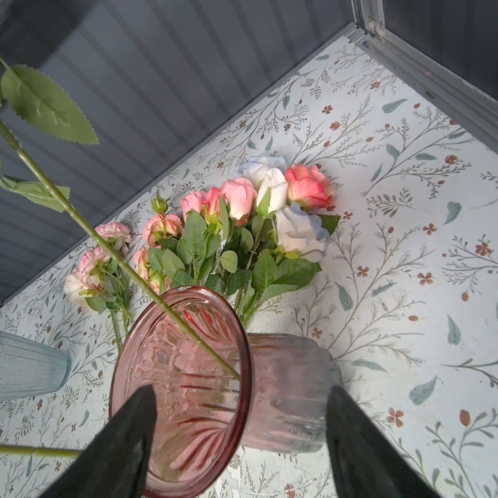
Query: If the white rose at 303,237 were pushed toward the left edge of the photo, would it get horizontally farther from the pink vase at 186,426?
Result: No.
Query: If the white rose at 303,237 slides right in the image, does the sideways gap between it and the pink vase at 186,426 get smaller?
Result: No.
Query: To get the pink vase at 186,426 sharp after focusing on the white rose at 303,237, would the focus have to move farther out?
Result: No.
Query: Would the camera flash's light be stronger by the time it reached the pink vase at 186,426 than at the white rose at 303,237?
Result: Yes.
